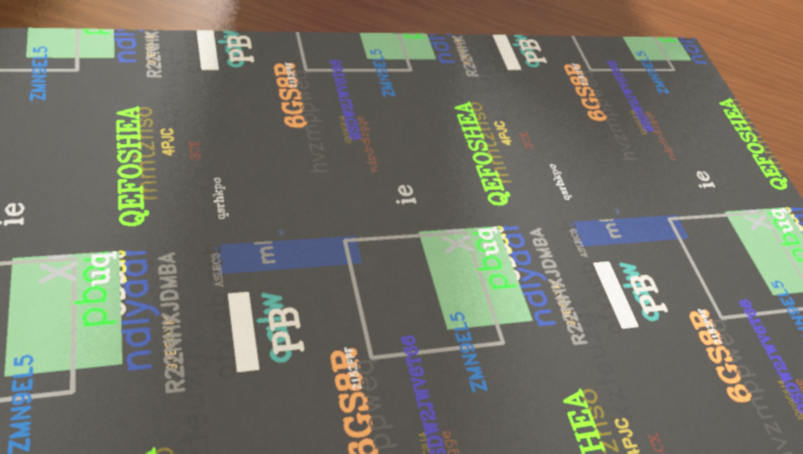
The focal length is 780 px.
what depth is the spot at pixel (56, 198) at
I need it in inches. Its depth is about 7.1 in.
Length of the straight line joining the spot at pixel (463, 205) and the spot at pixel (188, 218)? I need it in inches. About 2.8 in.
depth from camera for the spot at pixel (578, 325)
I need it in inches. Roughly 7.4 in from the viewpoint.
